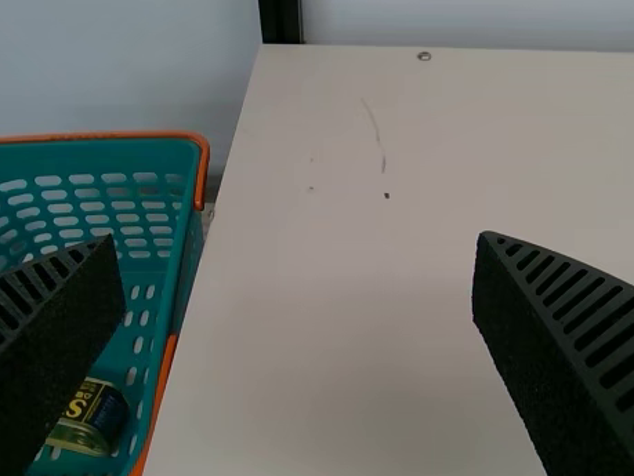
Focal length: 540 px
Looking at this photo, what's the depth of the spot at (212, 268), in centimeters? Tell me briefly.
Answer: The estimated depth of the spot at (212, 268) from the camera is 36.6 cm.
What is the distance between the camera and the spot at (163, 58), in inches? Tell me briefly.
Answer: Measured from the camera, the spot at (163, 58) is 25.0 in away.
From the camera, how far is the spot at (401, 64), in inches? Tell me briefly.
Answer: Seen from the camera, the spot at (401, 64) lies at a depth of 21.0 in.
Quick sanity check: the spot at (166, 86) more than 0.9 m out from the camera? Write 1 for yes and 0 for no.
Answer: 0
